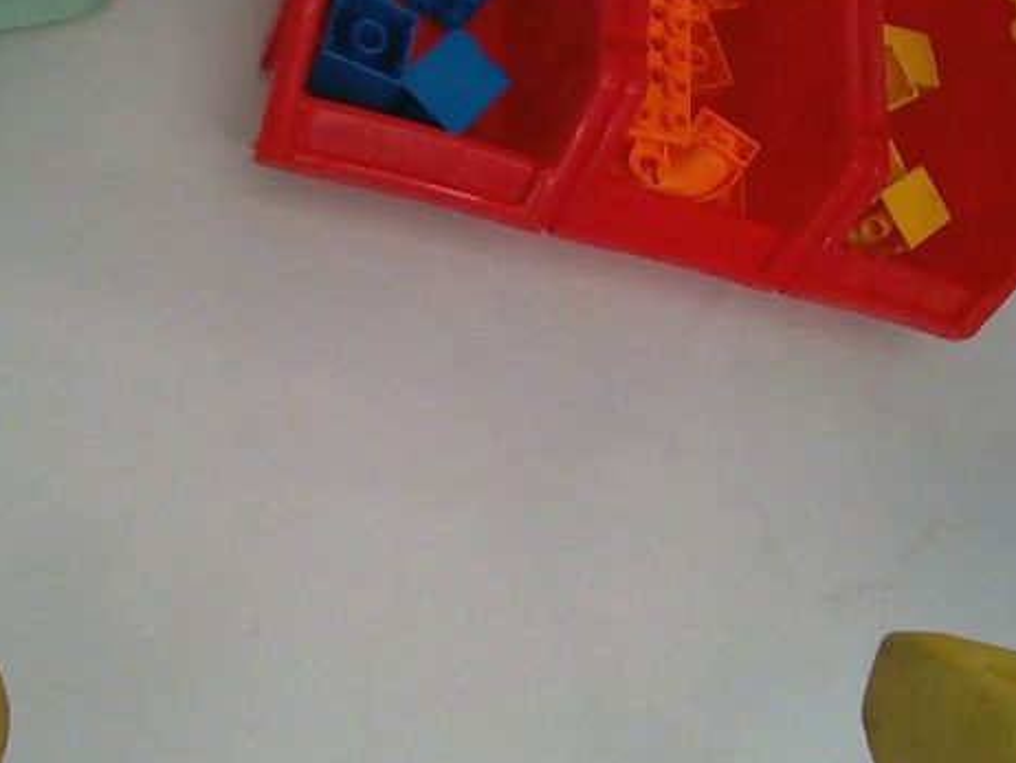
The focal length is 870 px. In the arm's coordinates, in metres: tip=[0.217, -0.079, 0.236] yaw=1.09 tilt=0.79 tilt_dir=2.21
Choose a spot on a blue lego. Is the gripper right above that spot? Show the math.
Blue lego: at (454, 84)
Where the gripper would land: (172, 611)
Gap right in the picture: about 0.090 m
Gap up in the picture: about 0.197 m
Picture right, in the arm's axes = (cos(yaw), sin(yaw)) = (cos(1.09), sin(1.09)) = (0.462, 0.887)
Picture up, in the arm's axes = (-sin(yaw), cos(yaw)) = (-0.887, 0.462)
Move = gap right * picture right + gap up * picture up = 0.090 * (0.462, 0.887) + 0.197 * (-0.887, 0.462) = (-0.133, 0.171) m
Goal = tip + move = (0.217, -0.079) + (-0.133, 0.171) = (0.084, 0.092) m
Distance to move = sqrt((-0.133)^2 + 0.171^2) = 0.217 m
Lined up (within 0.02 m)? 0.217 >= 0.02, so no
